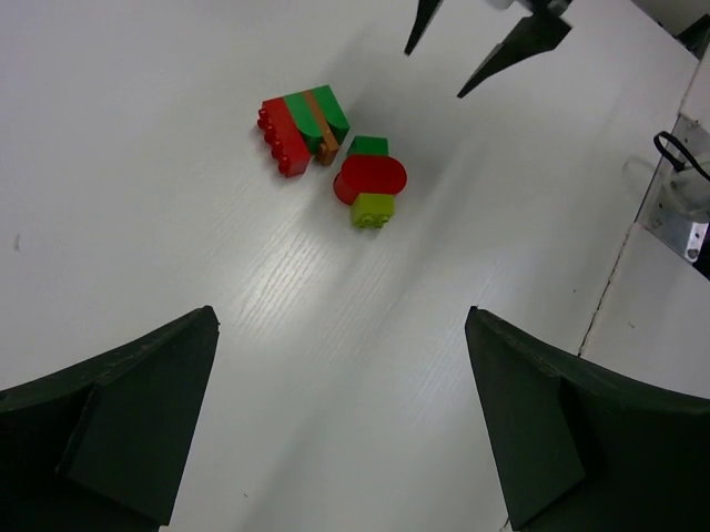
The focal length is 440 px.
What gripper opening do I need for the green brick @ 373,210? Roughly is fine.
The true width of the green brick @ 373,210 is 4 centimetres.
